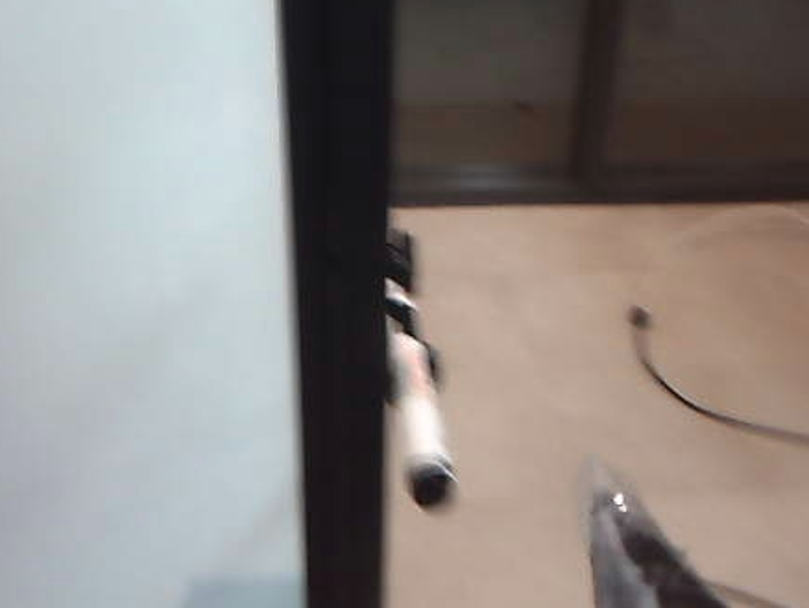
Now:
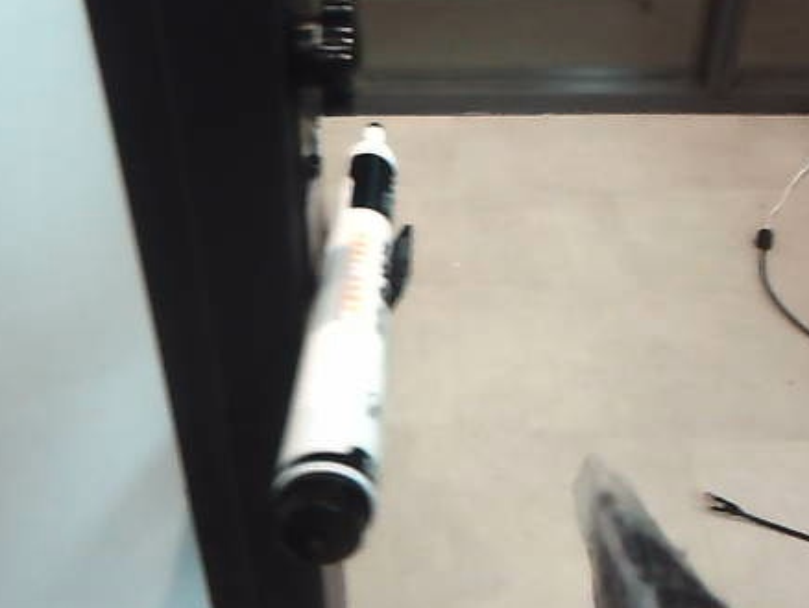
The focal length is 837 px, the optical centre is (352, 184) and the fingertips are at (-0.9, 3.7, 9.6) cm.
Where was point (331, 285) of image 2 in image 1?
[402, 377]
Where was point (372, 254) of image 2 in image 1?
[419, 360]
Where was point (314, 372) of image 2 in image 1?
[408, 421]
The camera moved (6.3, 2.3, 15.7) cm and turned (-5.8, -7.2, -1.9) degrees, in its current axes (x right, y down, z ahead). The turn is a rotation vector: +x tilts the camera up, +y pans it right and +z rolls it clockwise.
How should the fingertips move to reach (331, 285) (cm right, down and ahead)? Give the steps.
In image 1: (402, 377)
Lens distortion: small
Corrected for the turn = (402, 377) rotated by (5.8, 7.2, 1.9) degrees = (502, 295)
Parallax in x = 502 − 331 = 171 px
Pixels from centre = 502 − 352 = 150 px
Depth = (focal length × move right − pixels from centre × move ahead) ÷ parallax = (837 × 6.3 − 150 × 15.7) ÷ 171 = (5273.1 − 2355) ÷ 171 = 2918.1 ÷ 171 = 17.1 cm
Right of the camera = (x − centre x) × depth ÷ focal length = (331 − 352) × 17.1 ÷ 837 = -0.4 cm
Down from the camera = (y − centre y) × depth ÷ focal length = (285 − 184) × 17.1 ÷ 837 = 2.1 cm
Offset = (right, down, depth) − fingertips = (-0.4, 2.1, 17.1) − (-0.9, 3.7, 9.6) = (0.5, -1.6, 7.5) cm
Would closing now pinch that exact spot? no
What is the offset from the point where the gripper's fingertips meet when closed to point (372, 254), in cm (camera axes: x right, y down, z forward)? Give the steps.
In image 1: (419, 360)
Lens distortion: small
Corrected for the turn = (419, 360) rotated by (5.8, 7.2, 1.9) degrees = (520, 279)
Parallax in x = 520 − 372 = 148 px
Pixels from centre = 520 − 352 = 168 px
Depth = (focal length × move right − pixels from centre × move ahead) ÷ parallax = (837 × 6.3 − 168 × 15.7) ÷ 148 = (5273.1 − 2637.6) ÷ 148 = 2635.5 ÷ 148 = 17.8 cm
Right of the camera = (x − centre x) × depth ÷ focal length = (372 − 352) × 17.8 ÷ 837 = 0.4 cm
Down from the camera = (y − centre y) × depth ÷ focal length = (254 − 184) × 17.8 ÷ 837 = 1.5 cm
Offset = (right, down, depth) − fingertips = (0.4, 1.5, 17.8) − (-0.9, 3.7, 9.6) = (1.3, -2.2, 8.2) cm
Would closing now pinch that exact spot? no
